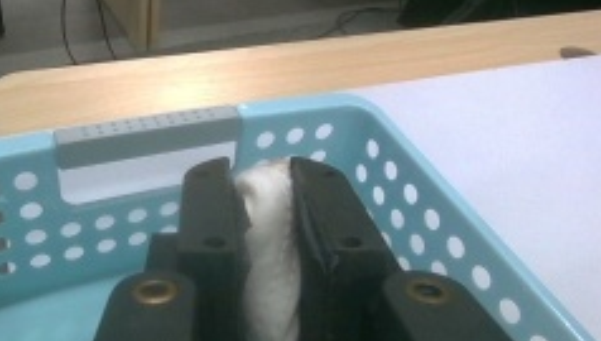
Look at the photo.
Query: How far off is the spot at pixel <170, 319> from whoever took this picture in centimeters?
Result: 6.5cm from the camera.
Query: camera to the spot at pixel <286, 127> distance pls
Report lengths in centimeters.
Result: I'd estimate 25.2cm.
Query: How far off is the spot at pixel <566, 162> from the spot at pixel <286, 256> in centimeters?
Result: Close to 37.0cm.
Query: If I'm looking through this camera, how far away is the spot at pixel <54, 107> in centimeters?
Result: I'd say 36.6cm.
